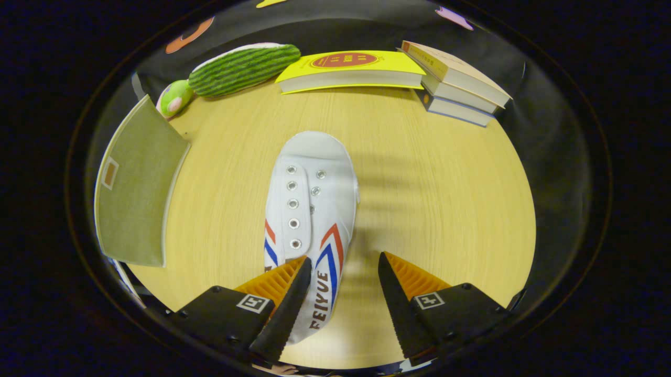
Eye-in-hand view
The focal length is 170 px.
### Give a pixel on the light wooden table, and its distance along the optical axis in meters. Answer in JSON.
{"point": [419, 209], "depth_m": 0.182}

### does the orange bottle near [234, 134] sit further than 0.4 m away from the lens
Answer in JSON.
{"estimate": null}

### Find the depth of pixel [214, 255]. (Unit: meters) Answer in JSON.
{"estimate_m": 0.145}

